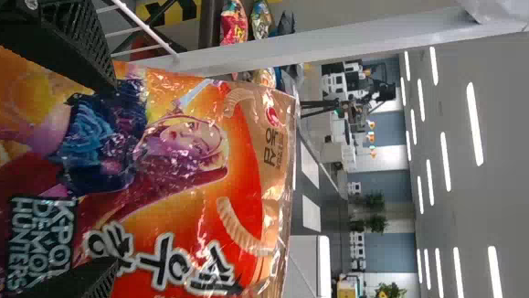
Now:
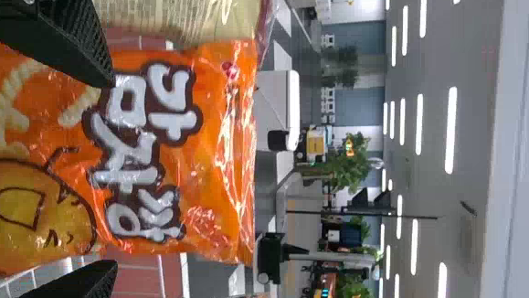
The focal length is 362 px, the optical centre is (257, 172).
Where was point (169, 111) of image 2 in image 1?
out of view
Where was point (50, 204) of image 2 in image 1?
out of view
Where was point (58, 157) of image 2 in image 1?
out of view
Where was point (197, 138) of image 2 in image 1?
out of view
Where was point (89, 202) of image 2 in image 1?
out of view
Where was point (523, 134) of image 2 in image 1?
out of view
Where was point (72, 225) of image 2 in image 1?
out of view
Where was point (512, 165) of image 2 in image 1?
out of view
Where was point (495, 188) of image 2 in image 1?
out of view
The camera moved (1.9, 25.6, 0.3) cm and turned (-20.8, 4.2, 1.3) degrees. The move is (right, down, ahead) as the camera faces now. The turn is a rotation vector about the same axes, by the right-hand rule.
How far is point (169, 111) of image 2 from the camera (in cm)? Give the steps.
Same point in image 1: out of view, so can't triangulate
Estimated depth ≈ 22.0 cm
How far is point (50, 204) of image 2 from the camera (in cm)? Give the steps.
Same point in image 1: out of view, so can't triangulate
Estimated depth ≈ 20.7 cm
